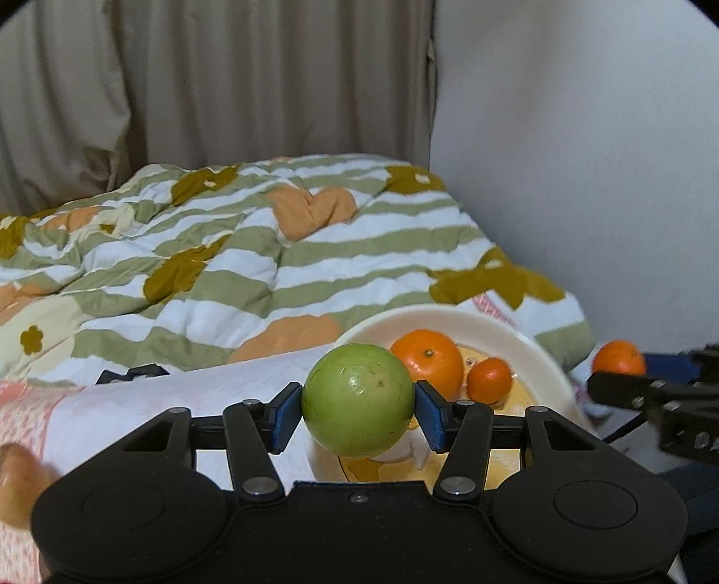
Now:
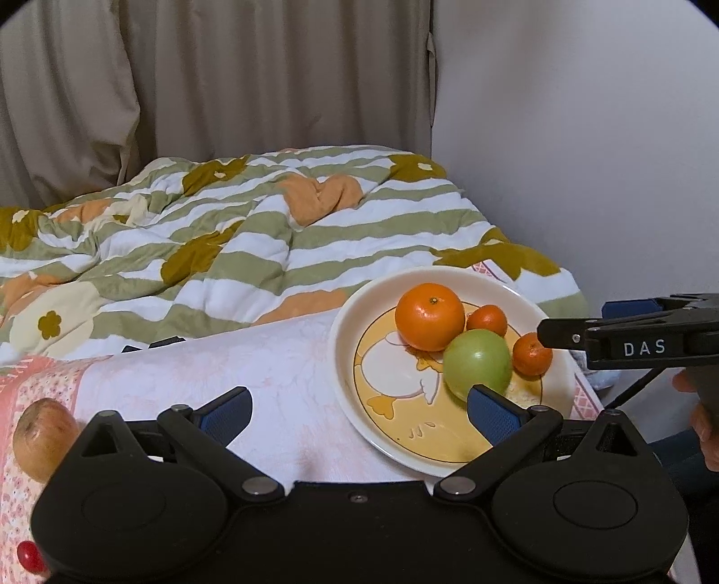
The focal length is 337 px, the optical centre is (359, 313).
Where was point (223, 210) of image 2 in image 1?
[210, 222]
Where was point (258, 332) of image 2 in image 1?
[236, 372]
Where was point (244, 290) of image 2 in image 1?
[227, 313]
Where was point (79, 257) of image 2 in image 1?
[64, 268]
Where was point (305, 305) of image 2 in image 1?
[291, 332]
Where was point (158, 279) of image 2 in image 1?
[141, 296]
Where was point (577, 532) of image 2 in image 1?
on the gripper
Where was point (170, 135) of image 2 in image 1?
[162, 141]
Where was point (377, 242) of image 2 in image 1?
[370, 261]
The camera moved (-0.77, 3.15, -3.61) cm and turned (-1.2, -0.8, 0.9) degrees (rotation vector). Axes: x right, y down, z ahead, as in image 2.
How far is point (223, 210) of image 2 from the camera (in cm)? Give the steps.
Match in image 1: (210, 222)
Lens distortion: too large to triangulate
Estimated depth ~ 77.5 cm
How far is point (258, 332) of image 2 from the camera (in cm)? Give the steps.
Match in image 1: (236, 372)
Lens distortion: too large to triangulate
Estimated depth ~ 31.6 cm
